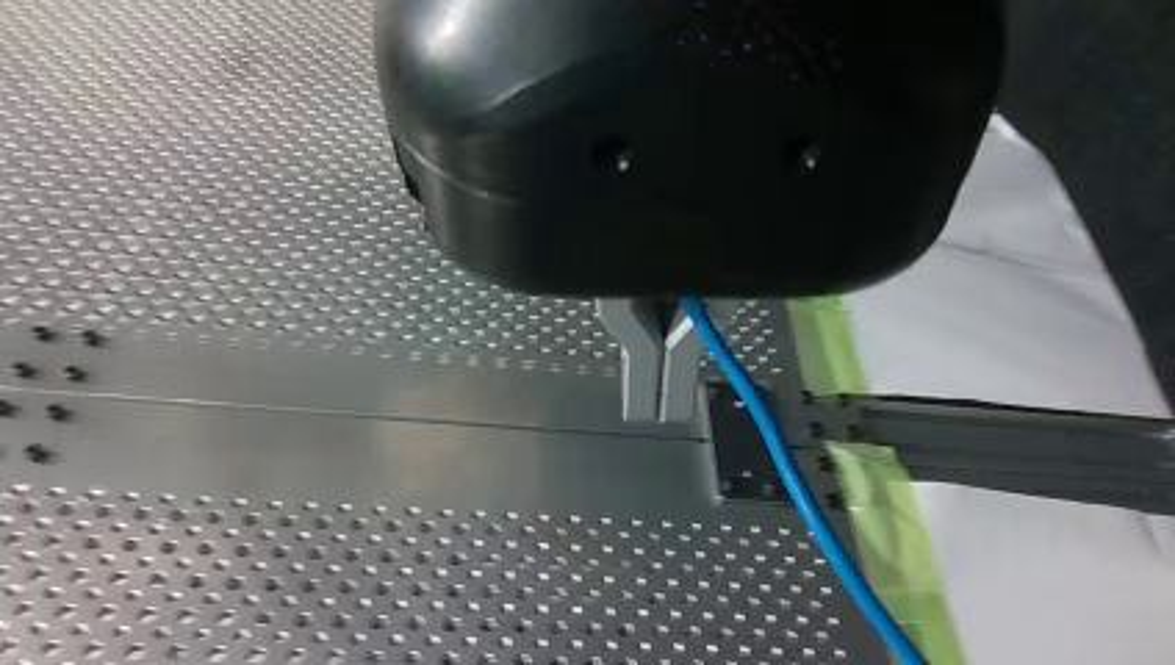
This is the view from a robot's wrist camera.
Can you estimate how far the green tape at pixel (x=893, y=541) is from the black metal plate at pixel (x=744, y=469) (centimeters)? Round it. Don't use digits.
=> eleven centimetres
